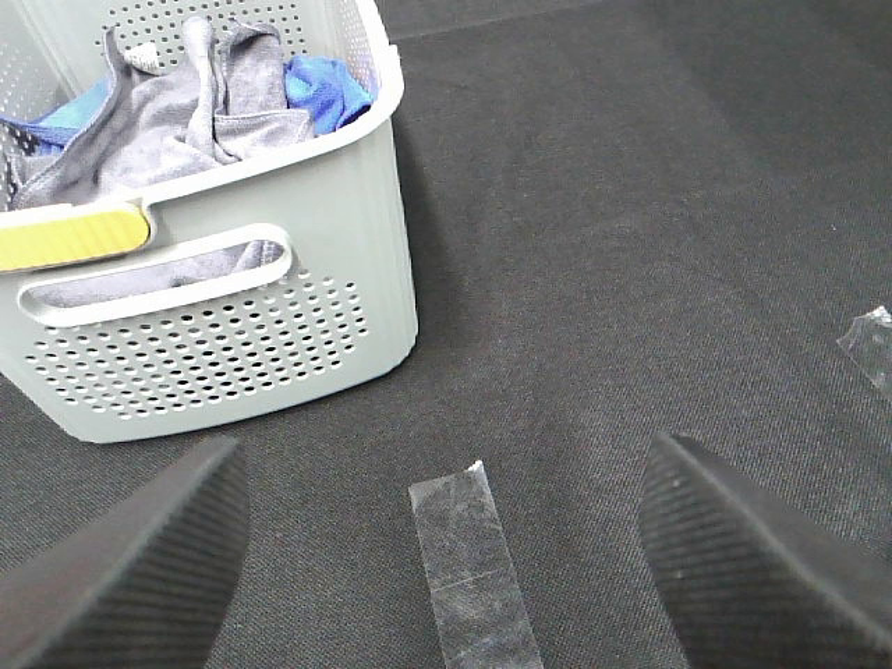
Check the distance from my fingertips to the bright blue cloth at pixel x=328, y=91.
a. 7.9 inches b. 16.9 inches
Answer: b. 16.9 inches
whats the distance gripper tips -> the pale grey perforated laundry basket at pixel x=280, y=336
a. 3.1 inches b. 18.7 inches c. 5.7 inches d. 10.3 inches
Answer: d. 10.3 inches
